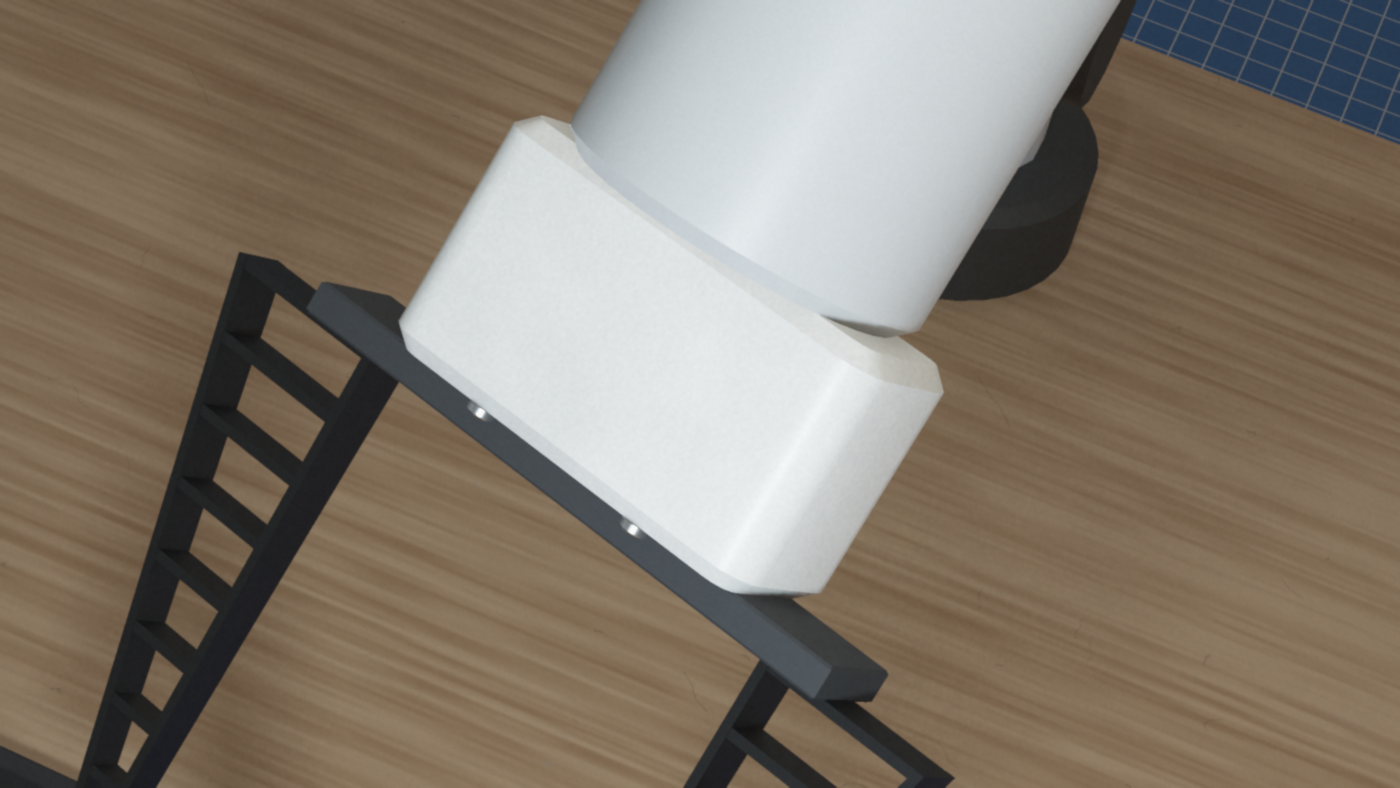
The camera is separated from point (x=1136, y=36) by one hundred inches.
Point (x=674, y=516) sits twenty-three inches from the camera.
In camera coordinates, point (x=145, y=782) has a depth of twenty-five inches.
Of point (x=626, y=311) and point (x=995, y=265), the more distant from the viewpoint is point (x=995, y=265).
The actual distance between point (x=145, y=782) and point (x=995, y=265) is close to seventeen inches.
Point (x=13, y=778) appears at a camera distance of thirty-three inches.
